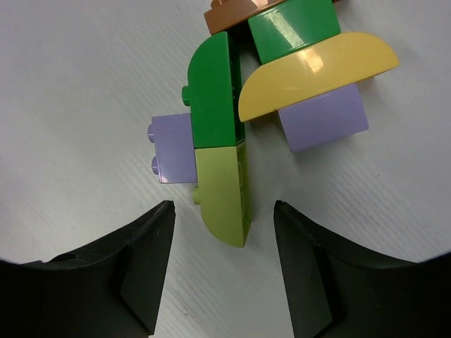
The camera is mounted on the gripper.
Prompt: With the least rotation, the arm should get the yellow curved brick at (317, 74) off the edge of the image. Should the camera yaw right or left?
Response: left

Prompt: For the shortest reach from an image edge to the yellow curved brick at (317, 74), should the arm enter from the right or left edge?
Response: right

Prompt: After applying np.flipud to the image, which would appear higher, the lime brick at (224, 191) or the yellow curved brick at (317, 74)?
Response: the lime brick

